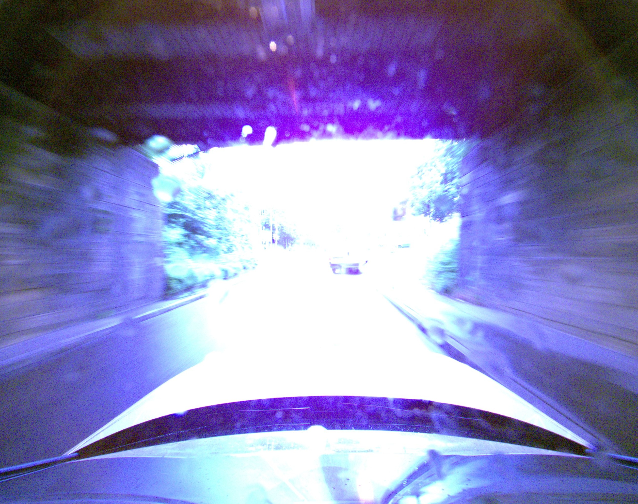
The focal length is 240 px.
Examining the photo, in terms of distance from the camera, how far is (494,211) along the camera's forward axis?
546cm

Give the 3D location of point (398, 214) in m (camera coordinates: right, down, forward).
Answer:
(2.71, -1.30, 8.66)

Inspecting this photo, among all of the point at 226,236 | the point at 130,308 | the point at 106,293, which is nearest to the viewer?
the point at 106,293

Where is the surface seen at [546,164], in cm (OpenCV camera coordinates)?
(391, -149, 420)

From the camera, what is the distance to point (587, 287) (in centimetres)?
347

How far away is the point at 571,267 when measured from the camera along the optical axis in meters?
3.71

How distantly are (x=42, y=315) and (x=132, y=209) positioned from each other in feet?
9.68

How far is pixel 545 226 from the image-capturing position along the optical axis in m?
4.16

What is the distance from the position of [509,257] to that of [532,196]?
1.25m

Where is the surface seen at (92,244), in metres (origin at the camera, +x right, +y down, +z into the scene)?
(-4.83, -0.14, 4.98)

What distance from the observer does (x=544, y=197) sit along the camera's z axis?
4.15 meters

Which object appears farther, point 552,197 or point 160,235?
point 160,235

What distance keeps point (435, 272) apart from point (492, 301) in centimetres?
289

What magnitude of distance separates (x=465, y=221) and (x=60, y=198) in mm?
9114

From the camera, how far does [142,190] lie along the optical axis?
640cm

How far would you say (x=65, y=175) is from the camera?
457 cm

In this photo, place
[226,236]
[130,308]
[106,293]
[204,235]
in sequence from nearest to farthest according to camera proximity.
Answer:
[106,293], [130,308], [204,235], [226,236]

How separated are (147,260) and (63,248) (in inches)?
81.6

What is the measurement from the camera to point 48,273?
4176mm

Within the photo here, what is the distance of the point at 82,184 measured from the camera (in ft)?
15.9

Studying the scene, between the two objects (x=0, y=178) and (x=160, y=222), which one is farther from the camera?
(x=160, y=222)

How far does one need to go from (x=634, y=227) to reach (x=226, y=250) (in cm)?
1452

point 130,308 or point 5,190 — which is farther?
point 130,308
